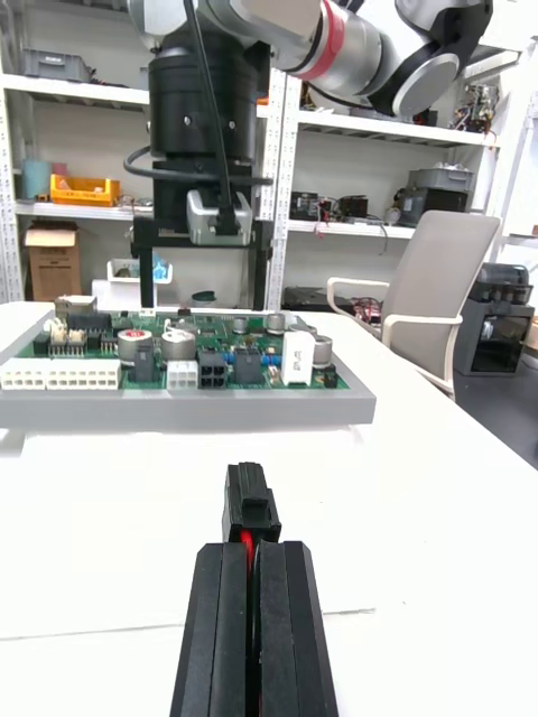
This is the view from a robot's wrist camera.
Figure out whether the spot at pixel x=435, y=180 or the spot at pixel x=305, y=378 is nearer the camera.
spot at pixel x=305, y=378
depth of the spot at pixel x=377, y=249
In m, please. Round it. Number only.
2.9
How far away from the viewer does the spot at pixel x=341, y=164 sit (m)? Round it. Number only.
2.8
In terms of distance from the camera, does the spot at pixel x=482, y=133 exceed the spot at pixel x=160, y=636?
yes
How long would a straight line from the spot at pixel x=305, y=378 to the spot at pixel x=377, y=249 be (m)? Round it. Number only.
2.9
